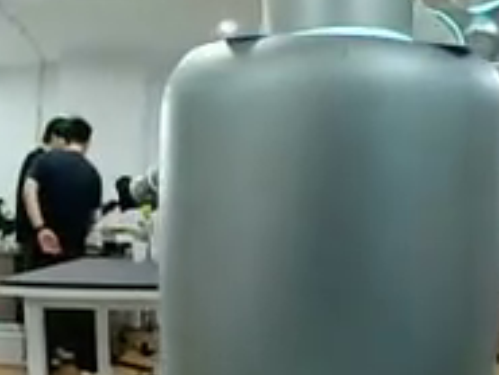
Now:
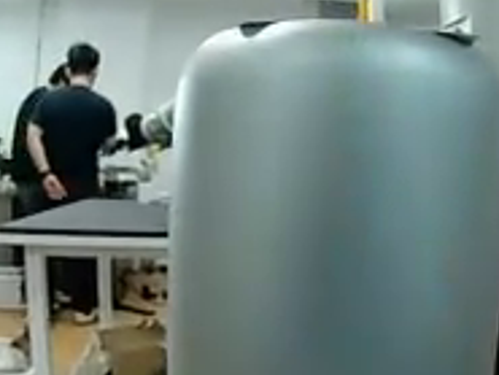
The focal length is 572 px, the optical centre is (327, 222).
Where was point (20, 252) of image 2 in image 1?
[20, 305]
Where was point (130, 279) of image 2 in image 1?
[129, 337]
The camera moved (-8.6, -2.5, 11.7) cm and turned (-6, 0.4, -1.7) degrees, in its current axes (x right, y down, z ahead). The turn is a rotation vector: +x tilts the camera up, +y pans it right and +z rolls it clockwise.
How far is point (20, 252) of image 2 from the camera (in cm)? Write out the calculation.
Match in image 1: (20, 305)
Lens distortion: too large to triangulate
Depth ≈ 341.7 cm
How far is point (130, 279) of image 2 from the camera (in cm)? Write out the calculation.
Match in image 1: (129, 337)
Lens distortion: too large to triangulate
Depth ≈ 399.6 cm
